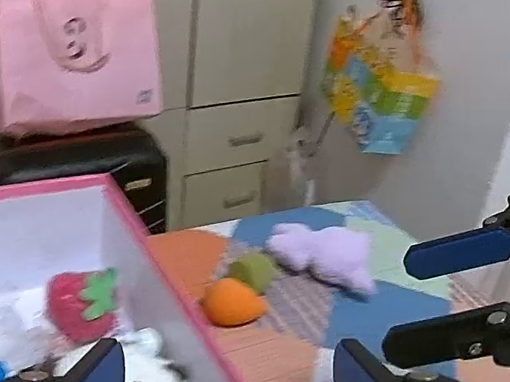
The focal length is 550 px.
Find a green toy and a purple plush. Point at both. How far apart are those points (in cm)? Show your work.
Green toy: at (254, 272), depth ≈ 49.7 cm
Purple plush: at (328, 257), depth ≈ 52.7 cm
Difference across the image ≈ 7.4 cm
Depth difference = 52.7 - 49.7 = 3.0 cm
Distance = sqrt(difference across the image^2 + depth difference^2) = sqrt(7.4^2 + 3.0^2) = 8.0 cm
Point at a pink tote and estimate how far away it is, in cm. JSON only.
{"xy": [77, 62], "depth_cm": 99.9}
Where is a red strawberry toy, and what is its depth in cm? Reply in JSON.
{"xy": [81, 302], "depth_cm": 39.6}
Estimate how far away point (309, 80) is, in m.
1.456
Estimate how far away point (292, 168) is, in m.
1.470
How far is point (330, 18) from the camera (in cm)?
132.5
